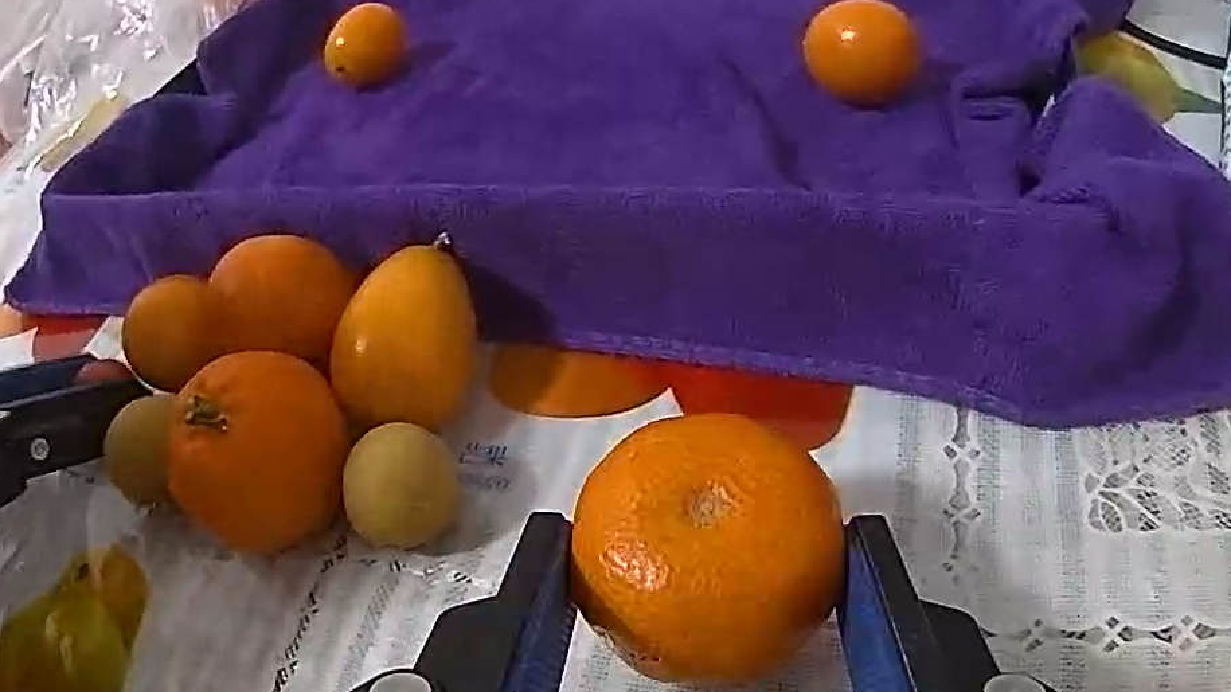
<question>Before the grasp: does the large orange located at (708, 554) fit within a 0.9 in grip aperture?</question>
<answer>no</answer>
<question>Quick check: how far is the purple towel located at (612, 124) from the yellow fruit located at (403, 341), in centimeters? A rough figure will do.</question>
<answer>My estimate is 11 cm.</answer>
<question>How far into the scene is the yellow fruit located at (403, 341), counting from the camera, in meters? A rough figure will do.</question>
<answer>About 0.16 m.</answer>
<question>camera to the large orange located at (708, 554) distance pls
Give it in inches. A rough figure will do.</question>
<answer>Maybe 4 in.</answer>
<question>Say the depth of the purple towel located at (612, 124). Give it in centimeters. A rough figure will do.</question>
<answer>It's 24 cm away.</answer>
